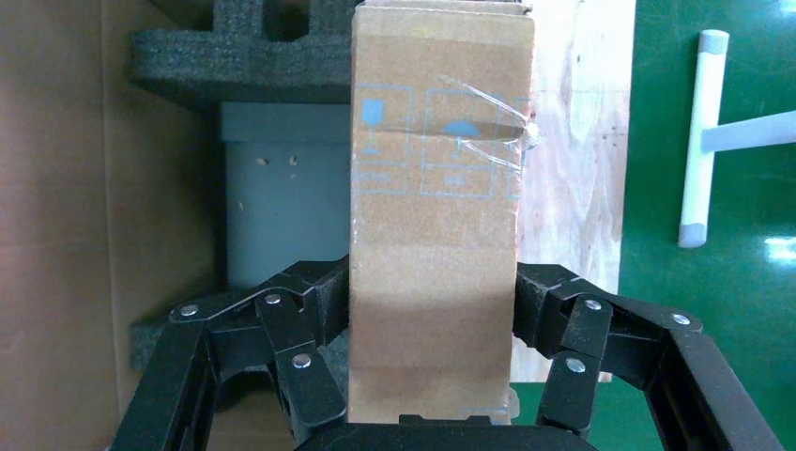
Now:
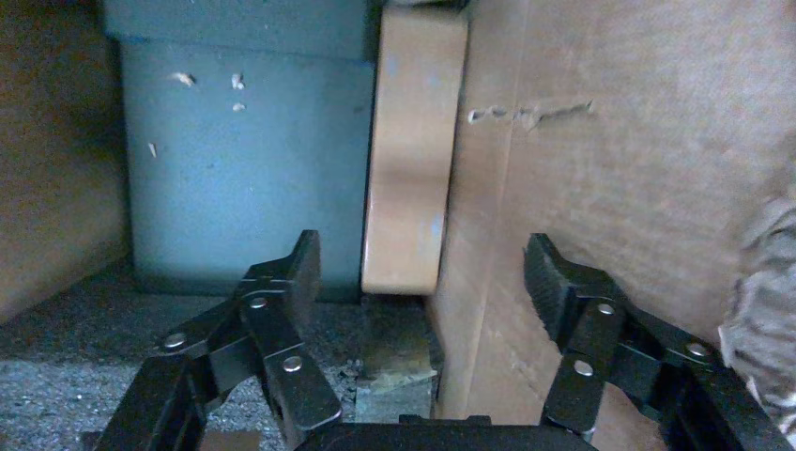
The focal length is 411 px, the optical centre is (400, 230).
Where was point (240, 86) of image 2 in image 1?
[294, 164]
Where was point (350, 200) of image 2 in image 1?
hidden
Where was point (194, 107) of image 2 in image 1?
[267, 178]
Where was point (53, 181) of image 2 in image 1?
[182, 229]
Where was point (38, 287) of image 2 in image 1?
[172, 294]
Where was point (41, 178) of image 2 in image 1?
[177, 226]
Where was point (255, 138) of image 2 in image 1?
[303, 195]
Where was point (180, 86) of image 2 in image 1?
[259, 166]
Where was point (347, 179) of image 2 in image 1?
hidden
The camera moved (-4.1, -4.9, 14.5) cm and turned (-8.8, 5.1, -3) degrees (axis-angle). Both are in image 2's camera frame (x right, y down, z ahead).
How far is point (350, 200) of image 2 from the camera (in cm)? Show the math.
Same point in image 1: hidden, so can't triangulate
Depth by eye ≈ 30.9 cm
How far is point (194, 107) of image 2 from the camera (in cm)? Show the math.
Same point in image 1: (267, 178)
Lens distortion: small
With the camera's turn undone = (267, 178) rotated by (8.8, -5.1, 3) degrees = (225, 101)
Parallax in x = 225 - 194 = 31 px
Pixels from centre = 225 - 400 = -175 px
Depth = (focal length * move right - pixels from centre * move ahead) / parallax = (411 * (-4.1) - (-175) * 14.5) / 31 = (-1685.1 - (-2537.5)) / 31 = 852.4 / 31 = 27.5 cm
